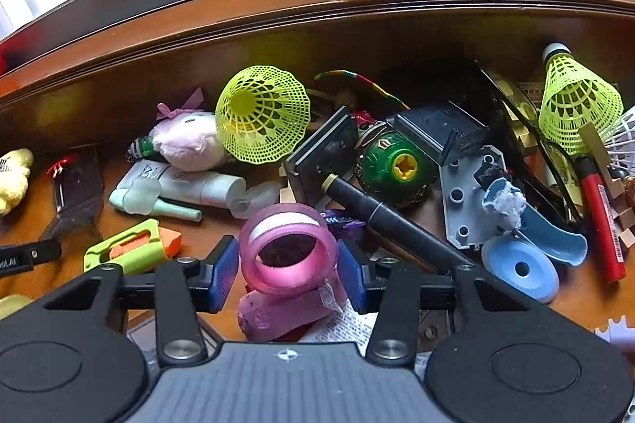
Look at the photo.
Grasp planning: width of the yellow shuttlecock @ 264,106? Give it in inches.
2.4

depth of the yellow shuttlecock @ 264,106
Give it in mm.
234

